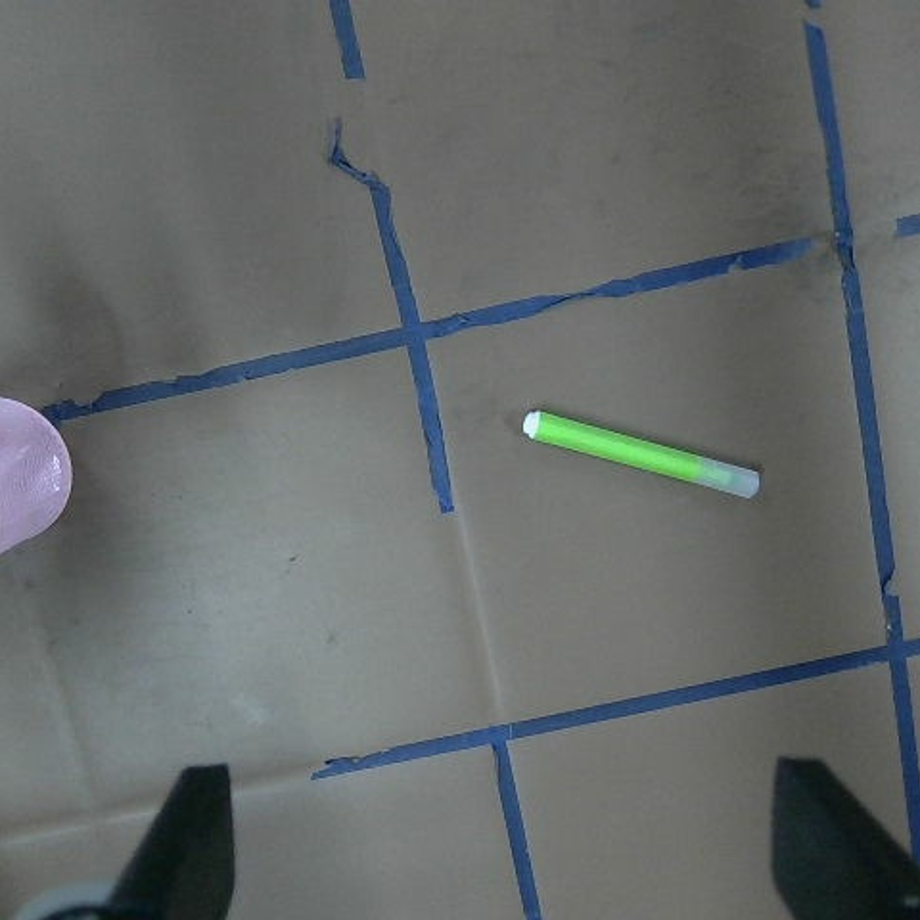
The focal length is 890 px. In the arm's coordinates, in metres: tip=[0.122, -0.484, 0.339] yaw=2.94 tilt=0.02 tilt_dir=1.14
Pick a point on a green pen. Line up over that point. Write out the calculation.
Green pen: pixel (574, 436)
Spot straight below the gripper: (457, 497)
Gap right in the image ≈ 0.064 m
Gap up in the image ≈ 0.036 m
Image right, in the arm's axes = (cos(yaw), sin(yaw)) = (cos(2.94), sin(2.94)) = (-0.980, 0.200)
Image up, in the arm's axes = (-sin(yaw), cos(yaw)) = (-0.200, -0.980)
Move = gap right · image right + gap up · image up = 0.064 · (-0.980, 0.200) + 0.036 · (-0.200, -0.980) = (-0.070, -0.022) m
Target = tip + move = (0.122, -0.484) + (-0.070, -0.022) = (0.052, -0.506) m
Length of the move = √((-0.070)² + (-0.022)²) = 0.073 m
Already lined up (within 0.02 m)? 0.073 ≥ 0.02, so no
